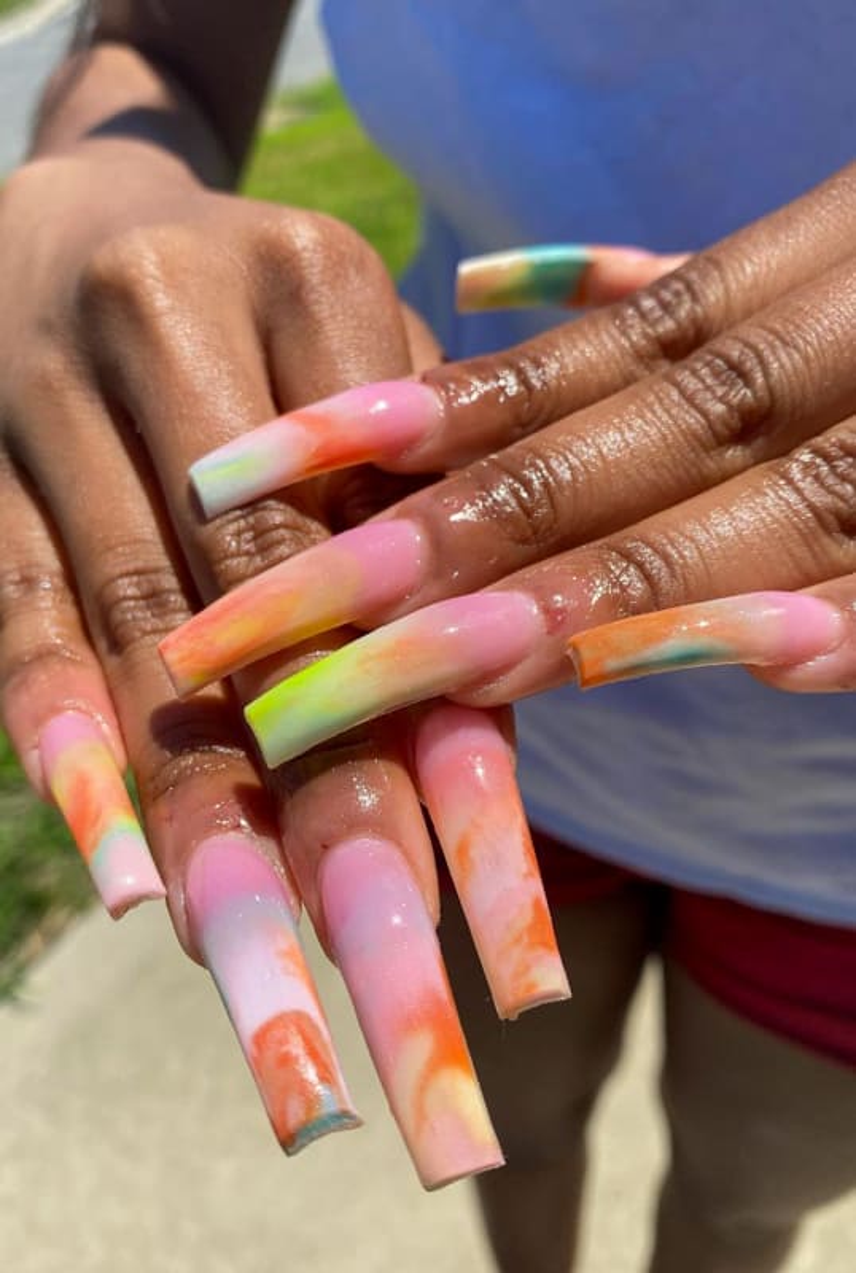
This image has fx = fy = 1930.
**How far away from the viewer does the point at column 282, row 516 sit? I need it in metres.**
0.251 m.

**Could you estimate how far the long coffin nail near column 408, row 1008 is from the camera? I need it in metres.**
0.221 m.

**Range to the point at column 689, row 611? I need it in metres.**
0.227 m.

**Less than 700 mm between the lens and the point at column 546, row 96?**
Yep.

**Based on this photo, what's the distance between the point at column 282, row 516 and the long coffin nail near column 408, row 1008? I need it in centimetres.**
6.8 cm.

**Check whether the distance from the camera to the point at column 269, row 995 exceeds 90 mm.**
Yep.

